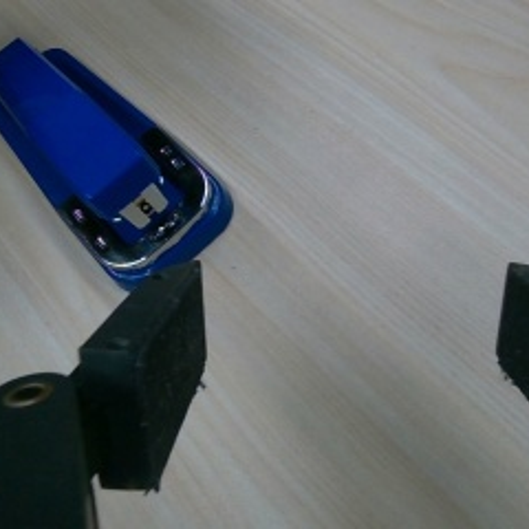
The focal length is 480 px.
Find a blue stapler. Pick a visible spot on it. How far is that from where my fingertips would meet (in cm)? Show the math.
Where the fingertips would meet: at (348, 292), depth ≈ 11.2 cm
Blue stapler: at (139, 201), depth ≈ 16.4 cm
Ahead = object depth − fingertip depth = 16.4 − 11.2 = 5.2 cm
Right of the fingertips ≈ -6.7 cm
Down from the fingertips ≈ -2.8 cm
Total distance = √(ahead² + right² + down²) = √(5.2² + (-6.7)² + (-2.8)²) = 8.9 cm
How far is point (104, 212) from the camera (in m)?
0.152
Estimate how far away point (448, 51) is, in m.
0.219
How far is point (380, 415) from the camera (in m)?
0.168
